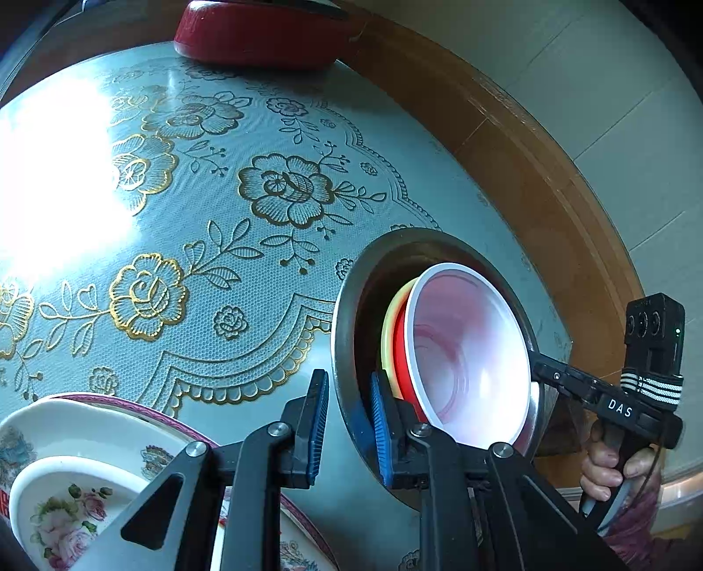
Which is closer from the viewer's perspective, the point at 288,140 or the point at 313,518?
the point at 313,518

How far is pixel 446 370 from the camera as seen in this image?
0.18 metres

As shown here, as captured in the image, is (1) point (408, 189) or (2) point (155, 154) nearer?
(2) point (155, 154)

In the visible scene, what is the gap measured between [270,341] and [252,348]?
0.01 metres

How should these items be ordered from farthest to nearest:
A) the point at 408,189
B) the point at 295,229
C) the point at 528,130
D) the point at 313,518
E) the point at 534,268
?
the point at 528,130
the point at 534,268
the point at 408,189
the point at 295,229
the point at 313,518

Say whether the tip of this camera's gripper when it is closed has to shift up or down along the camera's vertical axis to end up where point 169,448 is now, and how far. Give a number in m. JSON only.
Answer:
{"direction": "down", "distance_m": 0.019}

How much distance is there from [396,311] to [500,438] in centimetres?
10.6

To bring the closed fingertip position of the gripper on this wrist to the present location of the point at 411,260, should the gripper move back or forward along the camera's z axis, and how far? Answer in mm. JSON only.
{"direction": "forward", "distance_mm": 30}

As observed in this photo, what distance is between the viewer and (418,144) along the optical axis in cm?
36.7

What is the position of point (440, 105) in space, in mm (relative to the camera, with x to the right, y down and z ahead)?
(391, -876, 891)

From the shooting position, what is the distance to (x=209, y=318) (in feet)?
0.47

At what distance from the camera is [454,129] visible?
0.91 m

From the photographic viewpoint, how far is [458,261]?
0.18 m

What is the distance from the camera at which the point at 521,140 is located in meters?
0.73

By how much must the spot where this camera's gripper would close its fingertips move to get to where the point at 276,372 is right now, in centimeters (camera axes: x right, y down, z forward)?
(-4.2, 0.4, 1.8)

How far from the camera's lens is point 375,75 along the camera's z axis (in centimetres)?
100.5

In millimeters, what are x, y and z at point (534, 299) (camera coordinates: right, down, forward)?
(271, -10, 330)

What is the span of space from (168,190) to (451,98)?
119.3cm

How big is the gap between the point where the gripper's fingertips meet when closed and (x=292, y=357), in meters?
0.04

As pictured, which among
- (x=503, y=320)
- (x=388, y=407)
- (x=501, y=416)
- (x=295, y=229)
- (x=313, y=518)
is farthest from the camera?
(x=295, y=229)

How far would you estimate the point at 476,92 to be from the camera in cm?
75.2

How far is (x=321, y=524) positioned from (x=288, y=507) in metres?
0.05

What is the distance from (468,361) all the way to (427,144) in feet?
1.23

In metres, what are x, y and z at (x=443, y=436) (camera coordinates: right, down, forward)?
(0.029, 0.041, 0.074)

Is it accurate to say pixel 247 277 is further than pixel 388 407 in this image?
Yes

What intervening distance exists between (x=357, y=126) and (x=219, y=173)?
0.711 feet

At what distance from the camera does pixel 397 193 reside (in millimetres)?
272
